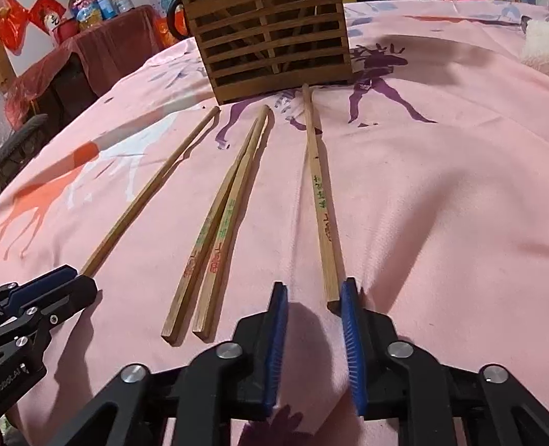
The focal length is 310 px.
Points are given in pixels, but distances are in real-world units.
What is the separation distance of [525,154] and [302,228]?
142 mm

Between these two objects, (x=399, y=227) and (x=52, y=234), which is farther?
(x=52, y=234)

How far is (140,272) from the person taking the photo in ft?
0.553

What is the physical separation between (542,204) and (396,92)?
0.153 meters

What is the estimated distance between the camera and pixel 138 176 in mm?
251

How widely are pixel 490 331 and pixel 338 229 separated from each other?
83 mm

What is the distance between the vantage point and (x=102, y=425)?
5.7cm

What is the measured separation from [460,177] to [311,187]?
0.083 metres

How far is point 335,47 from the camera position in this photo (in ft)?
0.822

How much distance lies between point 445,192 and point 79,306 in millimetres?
210

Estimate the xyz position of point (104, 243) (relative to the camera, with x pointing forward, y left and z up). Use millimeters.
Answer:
(194, 118, -15)

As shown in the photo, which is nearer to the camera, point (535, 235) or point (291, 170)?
point (535, 235)

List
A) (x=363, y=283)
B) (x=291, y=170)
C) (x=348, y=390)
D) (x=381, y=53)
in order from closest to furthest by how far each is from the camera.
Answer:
(x=348, y=390), (x=363, y=283), (x=291, y=170), (x=381, y=53)

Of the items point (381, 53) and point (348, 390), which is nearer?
point (348, 390)

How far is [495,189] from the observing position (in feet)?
0.429

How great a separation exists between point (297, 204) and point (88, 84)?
1809mm

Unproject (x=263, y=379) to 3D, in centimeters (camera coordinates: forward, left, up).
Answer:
(7.5, 0.4, -4.1)

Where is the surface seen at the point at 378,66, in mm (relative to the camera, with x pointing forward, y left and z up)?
(287, -106, 165)

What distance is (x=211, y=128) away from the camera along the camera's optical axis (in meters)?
0.275

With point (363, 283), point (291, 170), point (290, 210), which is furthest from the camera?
point (291, 170)

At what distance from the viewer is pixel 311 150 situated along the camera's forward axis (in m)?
0.200

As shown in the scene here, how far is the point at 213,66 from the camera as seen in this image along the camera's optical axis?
281mm

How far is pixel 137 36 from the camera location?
1681 millimetres
